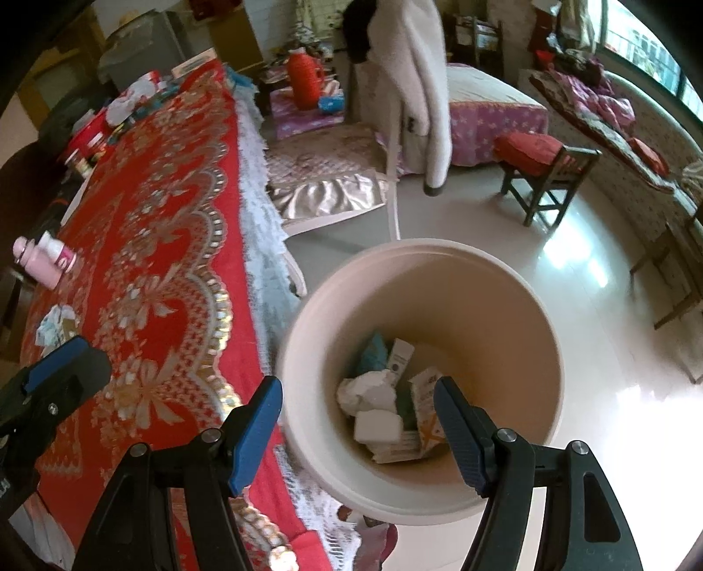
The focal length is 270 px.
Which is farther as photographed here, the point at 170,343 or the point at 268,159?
the point at 268,159

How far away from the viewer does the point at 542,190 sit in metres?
0.87

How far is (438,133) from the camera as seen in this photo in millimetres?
502

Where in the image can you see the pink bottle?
(44, 259)

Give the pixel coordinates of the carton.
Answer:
[55,325]

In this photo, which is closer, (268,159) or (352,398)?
(352,398)

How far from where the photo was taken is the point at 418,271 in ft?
0.96

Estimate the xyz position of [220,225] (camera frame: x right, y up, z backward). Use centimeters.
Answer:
(-14.8, 9.6, -26.6)

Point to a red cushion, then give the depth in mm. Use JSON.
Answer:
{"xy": [536, 154], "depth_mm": 803}

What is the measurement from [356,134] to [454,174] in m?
0.76

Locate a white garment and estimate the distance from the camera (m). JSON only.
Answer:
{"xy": [418, 88], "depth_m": 0.392}

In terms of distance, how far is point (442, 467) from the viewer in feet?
1.03

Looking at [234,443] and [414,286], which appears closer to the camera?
[234,443]

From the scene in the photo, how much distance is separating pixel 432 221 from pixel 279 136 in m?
0.77

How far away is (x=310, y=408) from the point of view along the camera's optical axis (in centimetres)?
26.2

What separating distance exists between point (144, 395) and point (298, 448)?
0.497ft

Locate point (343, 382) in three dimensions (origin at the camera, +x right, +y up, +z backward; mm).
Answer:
(-14, -99, -375)

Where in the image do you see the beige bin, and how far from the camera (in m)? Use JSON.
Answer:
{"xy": [505, 330], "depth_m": 0.267}

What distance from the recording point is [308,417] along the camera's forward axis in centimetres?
24.7

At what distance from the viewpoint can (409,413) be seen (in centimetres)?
37.3

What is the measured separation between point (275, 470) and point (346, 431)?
19.3 cm

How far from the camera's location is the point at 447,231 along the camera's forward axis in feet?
3.69
